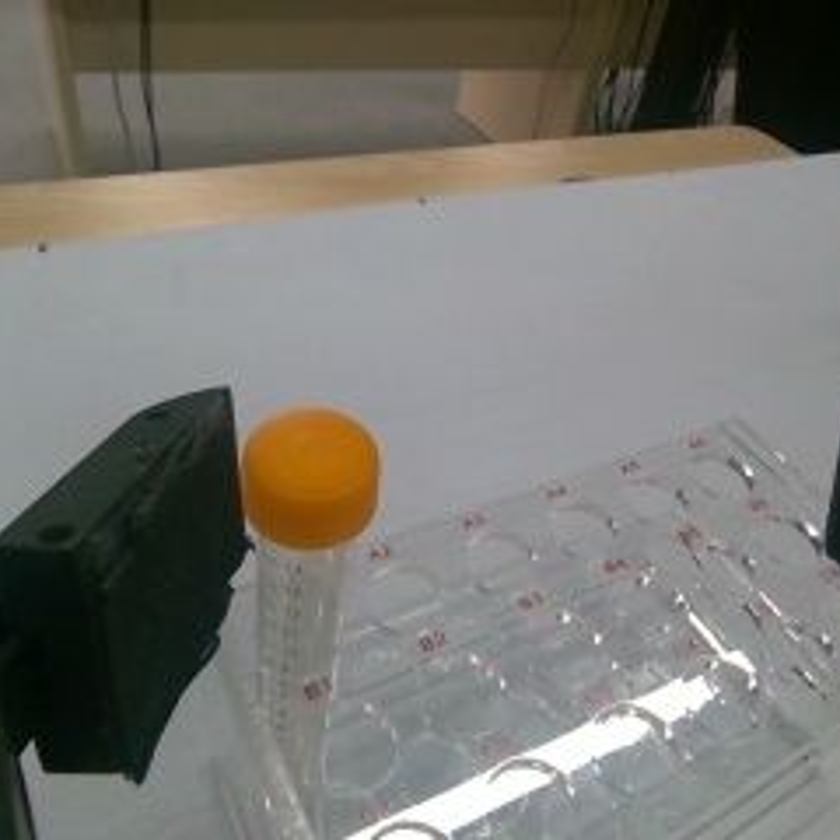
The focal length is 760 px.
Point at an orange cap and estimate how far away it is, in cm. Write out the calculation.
Pixel: (313, 460)
Edge pixels: (311, 411), (311, 547)
Apparent size = 547 - 411 = 136 px
Real size ≈ 2.2 cm
Depth = focal length × real size / apparent size = 760 × 2.2 / 136 = 12.3 cm
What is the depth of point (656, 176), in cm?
52.4
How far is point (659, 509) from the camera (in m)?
0.19
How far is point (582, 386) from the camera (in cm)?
33.7
